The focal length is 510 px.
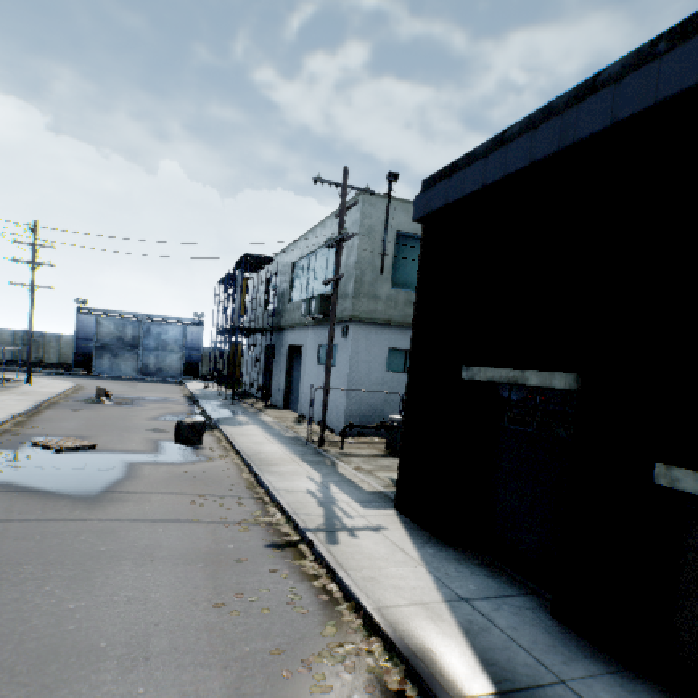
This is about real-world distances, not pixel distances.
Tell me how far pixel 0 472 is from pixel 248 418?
43.6 ft

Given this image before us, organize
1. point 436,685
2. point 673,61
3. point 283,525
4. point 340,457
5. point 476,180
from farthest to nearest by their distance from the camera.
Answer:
point 340,457, point 283,525, point 476,180, point 436,685, point 673,61

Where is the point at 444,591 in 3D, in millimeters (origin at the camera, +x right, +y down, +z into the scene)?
(1380, 3514, 7124)

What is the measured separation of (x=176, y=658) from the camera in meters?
5.24

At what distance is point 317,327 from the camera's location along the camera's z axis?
25781 mm

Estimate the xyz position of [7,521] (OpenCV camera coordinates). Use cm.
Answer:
(-605, 309, 880)

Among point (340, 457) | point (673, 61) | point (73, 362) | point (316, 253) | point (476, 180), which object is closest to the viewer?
point (673, 61)

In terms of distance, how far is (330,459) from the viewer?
53.8 ft

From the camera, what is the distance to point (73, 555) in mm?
7635

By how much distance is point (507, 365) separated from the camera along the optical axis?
814cm

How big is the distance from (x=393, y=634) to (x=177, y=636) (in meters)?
2.52

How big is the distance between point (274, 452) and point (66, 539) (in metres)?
8.66

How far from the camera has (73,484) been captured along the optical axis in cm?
1147

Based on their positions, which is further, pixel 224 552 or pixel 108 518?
pixel 108 518

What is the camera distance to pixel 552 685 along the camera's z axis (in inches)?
198

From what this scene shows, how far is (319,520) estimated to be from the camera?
9.89 metres

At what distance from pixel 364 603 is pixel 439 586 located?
1384 mm

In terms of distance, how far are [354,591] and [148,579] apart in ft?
9.69

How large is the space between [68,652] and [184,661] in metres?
1.24

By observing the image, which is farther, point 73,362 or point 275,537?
point 73,362

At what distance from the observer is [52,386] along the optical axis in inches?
1252

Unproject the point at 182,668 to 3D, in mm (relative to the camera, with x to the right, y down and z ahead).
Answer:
(-1750, 3361, 5081)

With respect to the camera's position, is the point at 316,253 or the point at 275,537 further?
the point at 316,253
